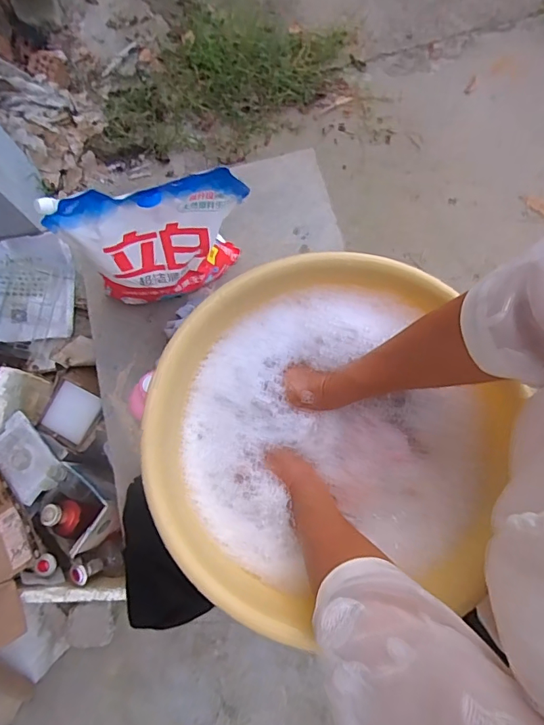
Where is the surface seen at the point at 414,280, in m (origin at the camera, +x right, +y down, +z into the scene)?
(0.153, -0.089, 0.498)

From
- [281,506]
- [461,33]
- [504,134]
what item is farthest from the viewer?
[461,33]

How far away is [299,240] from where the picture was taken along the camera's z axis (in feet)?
3.747

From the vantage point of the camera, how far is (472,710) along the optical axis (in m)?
0.216

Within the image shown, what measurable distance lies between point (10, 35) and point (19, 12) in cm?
9.8

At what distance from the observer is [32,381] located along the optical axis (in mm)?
1330

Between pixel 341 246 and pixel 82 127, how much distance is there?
45.96 inches

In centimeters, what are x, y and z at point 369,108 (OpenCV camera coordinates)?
(37.5, -97.6, 178.2)

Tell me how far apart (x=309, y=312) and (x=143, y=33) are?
1.928m

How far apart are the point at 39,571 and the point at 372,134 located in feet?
5.829

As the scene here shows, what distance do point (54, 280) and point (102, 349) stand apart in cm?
63.2

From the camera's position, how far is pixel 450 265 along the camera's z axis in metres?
1.534

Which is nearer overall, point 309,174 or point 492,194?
point 309,174

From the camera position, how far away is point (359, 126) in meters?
1.766

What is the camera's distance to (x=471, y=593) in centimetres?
45.7

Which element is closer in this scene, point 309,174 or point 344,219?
point 309,174

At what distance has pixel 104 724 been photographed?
126.3cm

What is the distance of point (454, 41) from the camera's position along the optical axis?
1.876 m

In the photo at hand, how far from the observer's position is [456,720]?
21.5cm

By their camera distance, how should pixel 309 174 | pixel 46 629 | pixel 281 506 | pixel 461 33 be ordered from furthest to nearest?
1. pixel 461 33
2. pixel 46 629
3. pixel 309 174
4. pixel 281 506

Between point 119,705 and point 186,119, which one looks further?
point 186,119

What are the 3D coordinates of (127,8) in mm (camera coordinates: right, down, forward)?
(-598, -1460, 1913)

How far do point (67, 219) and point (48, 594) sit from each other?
33.93 inches
